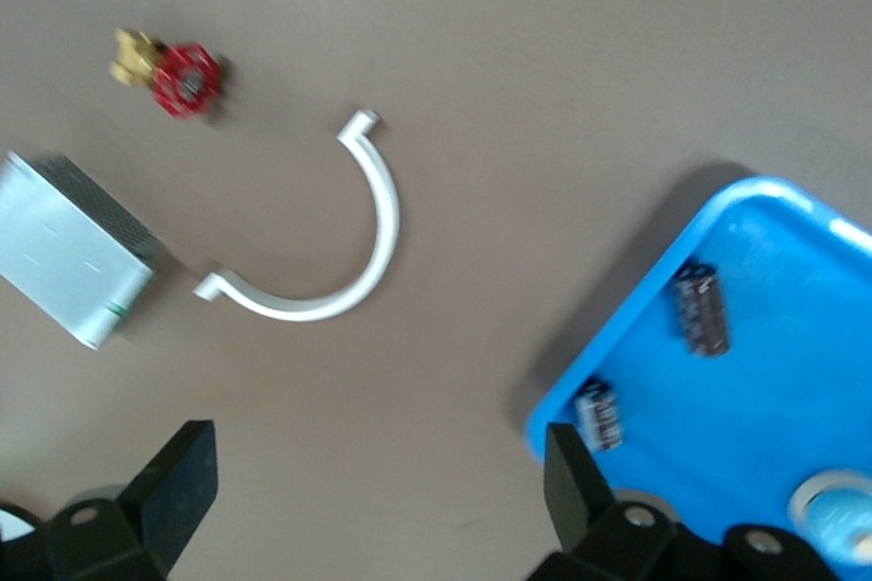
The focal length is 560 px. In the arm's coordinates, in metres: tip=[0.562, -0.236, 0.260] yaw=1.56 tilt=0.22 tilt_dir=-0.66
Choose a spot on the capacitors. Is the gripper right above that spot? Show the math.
Capacitors: pixel (600, 413)
Going straight down, the gripper lands at: (449, 231)
Error right in the picture ≈ 0.113 m
Error up in the picture ≈ -0.130 m
Picture right, in the arm's axes = (cos(yaw), sin(yaw)) = (cos(1.56), sin(1.56)) = (0.011, 1.000)
Picture up, in the arm's axes = (-sin(yaw), cos(yaw)) = (-1.000, 0.011)
Move = error right * picture right + error up * picture up = 0.113 * (0.011, 1.000) + (-0.130) * (-1.000, 0.011) = (0.131, 0.112) m
Goal = tip + move = (0.562, -0.236) + (0.131, 0.112) = (0.693, -0.124) m
Length of the move = sqrt(0.131^2 + 0.112^2) = 0.172 m
Lined up (within 0.02 m)? 0.172 >= 0.02, so no
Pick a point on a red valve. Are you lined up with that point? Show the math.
Red valve: pixel (179, 80)
Going straight down, the gripper lands at: (449, 231)
Error right in the picture ≈ -0.180 m
Error up in the picture ≈ 0.113 m
Picture right, in the arm's axes = (cos(yaw), sin(yaw)) = (cos(1.56), sin(1.56)) = (0.011, 1.000)
Picture up, in the arm's axes = (-sin(yaw), cos(yaw)) = (-1.000, 0.011)
Move = error right * picture right + error up * picture up = -0.180 * (0.011, 1.000) + 0.113 * (-1.000, 0.011) = (-0.115, -0.179) m
Goal = tip + move = (0.562, -0.236) + (-0.115, -0.179) = (0.447, -0.415) m
Length of the move = sqrt((-0.115)^2 + (-0.179)^2) = 0.213 m
Lined up (within 0.02 m)? 0.213 >= 0.02, so no
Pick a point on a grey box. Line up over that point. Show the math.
Grey box: pixel (58, 250)
Going straight down, the gripper lands at: (449, 231)
Error right in the picture ≈ -0.301 m
Error up in the picture ≈ -0.011 m
Picture right, in the arm's axes = (cos(yaw), sin(yaw)) = (cos(1.56), sin(1.56)) = (0.011, 1.000)
Picture up, in the arm's axes = (-sin(yaw), cos(yaw)) = (-1.000, 0.011)
Move = error right * picture right + error up * picture up = -0.301 * (0.011, 1.000) + (-0.011) * (-1.000, 0.011) = (0.008, -0.301) m
Goal = tip + move = (0.562, -0.236) + (0.008, -0.301) = (0.570, -0.537) m
Length of the move = sqrt(0.008^2 + (-0.301)^2) = 0.301 m
Lined up already (within 0.02 m)? 0.301 >= 0.02, so no
